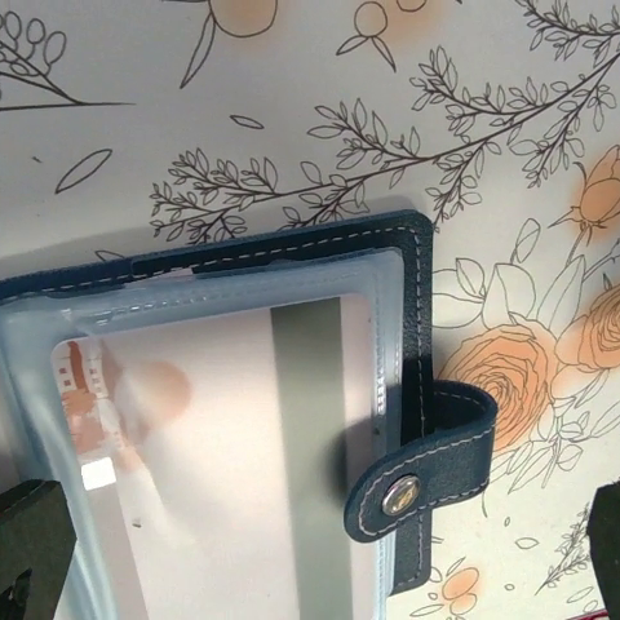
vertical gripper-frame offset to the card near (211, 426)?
Up 0.9 centimeters.

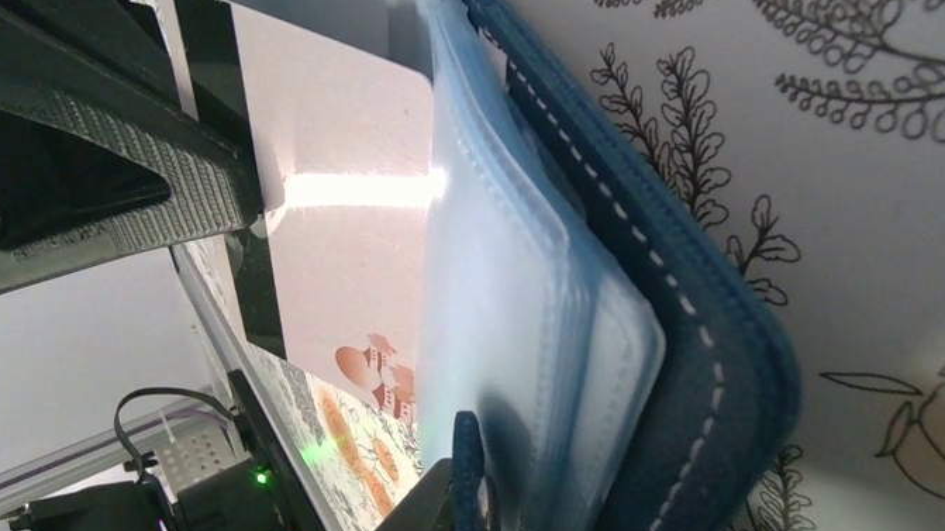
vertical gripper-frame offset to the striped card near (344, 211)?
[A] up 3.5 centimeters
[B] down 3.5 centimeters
[A]

